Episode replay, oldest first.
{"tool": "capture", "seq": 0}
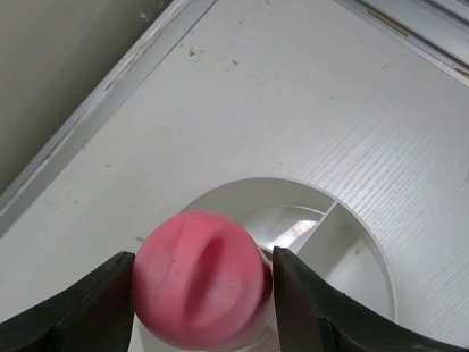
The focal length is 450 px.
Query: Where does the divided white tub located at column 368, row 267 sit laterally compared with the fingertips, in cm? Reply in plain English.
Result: It comes to 11.3 cm to the right.
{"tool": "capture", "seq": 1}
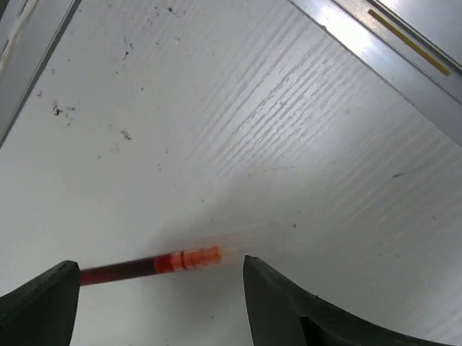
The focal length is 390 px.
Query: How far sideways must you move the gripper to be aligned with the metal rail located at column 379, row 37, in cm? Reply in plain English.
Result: For the metal rail located at column 379, row 37: 9.2 cm to the right.
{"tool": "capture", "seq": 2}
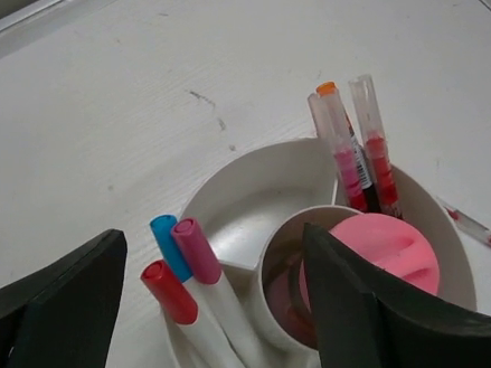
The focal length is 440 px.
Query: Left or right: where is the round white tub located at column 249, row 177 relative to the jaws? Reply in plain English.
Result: My answer: right.
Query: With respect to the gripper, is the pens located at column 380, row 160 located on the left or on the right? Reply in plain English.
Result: Easy: right.
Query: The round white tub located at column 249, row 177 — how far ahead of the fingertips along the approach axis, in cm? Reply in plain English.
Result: Something like 8.2 cm.
